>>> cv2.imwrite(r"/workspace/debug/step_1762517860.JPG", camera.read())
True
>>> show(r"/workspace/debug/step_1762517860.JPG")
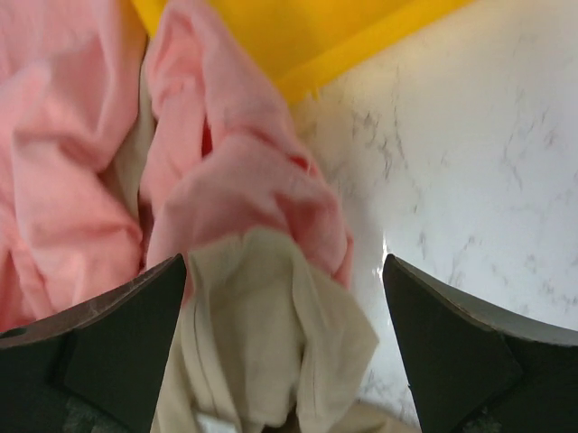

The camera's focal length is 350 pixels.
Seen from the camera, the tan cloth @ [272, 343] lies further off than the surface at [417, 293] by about 55 mm.
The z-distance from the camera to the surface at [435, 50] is 221 mm.
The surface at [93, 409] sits 80 mm from the camera.
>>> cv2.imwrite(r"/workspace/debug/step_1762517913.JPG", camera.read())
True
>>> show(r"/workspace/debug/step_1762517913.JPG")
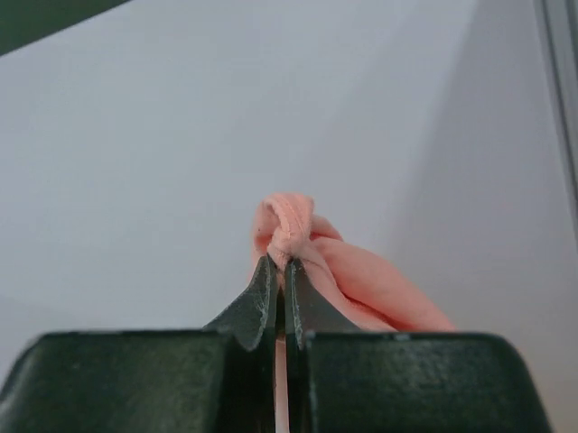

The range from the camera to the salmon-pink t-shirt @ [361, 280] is 164 mm.
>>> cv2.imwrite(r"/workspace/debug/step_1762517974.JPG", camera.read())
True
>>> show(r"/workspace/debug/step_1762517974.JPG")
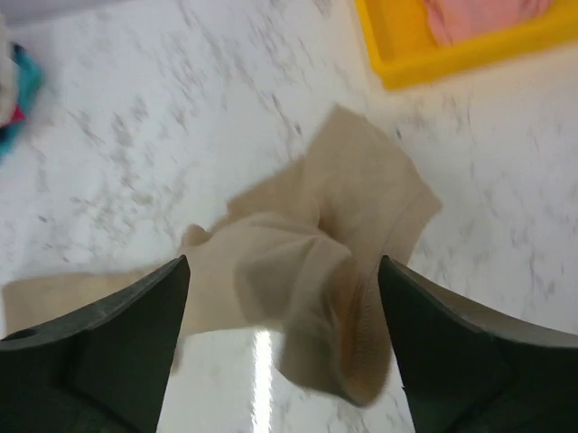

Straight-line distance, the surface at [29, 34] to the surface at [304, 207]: 685 mm.
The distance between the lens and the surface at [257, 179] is 463 mm.
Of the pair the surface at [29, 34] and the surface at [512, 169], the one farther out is the surface at [29, 34].
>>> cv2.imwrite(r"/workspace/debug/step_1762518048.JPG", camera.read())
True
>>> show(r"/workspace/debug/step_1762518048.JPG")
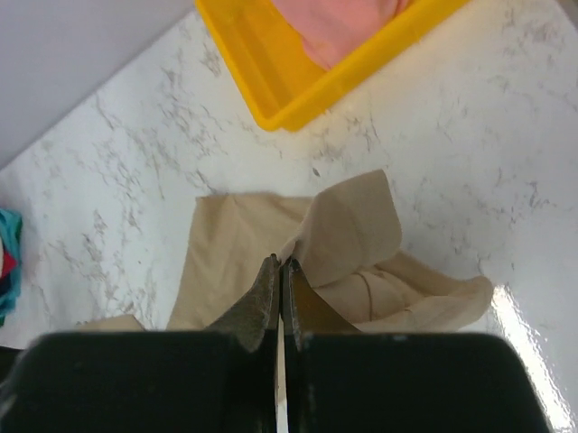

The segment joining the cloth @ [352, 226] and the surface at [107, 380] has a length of 170 mm.
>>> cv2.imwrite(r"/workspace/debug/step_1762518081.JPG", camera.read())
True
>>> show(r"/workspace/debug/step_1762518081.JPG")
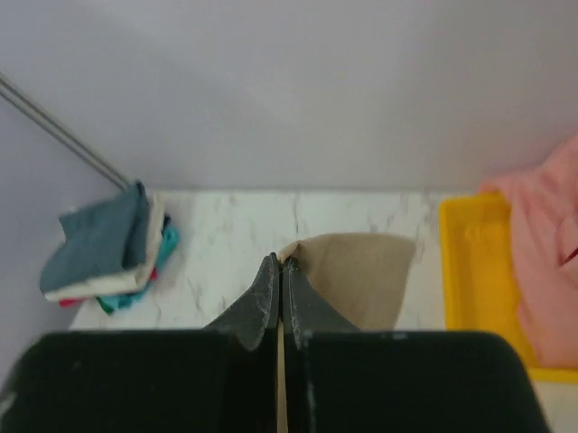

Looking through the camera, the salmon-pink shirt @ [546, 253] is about 415 mm away.
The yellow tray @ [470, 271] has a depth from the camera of 519 mm.
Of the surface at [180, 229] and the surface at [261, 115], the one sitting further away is the surface at [180, 229].
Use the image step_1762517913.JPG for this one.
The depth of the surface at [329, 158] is 447 mm.
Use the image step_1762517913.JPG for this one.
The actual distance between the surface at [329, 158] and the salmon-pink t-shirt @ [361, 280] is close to 302 mm.
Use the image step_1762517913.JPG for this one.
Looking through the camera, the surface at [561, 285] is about 428 mm away.
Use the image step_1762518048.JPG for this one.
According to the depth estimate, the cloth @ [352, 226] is 193 mm from the camera.
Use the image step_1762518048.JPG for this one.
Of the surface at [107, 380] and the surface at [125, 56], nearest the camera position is the surface at [107, 380].
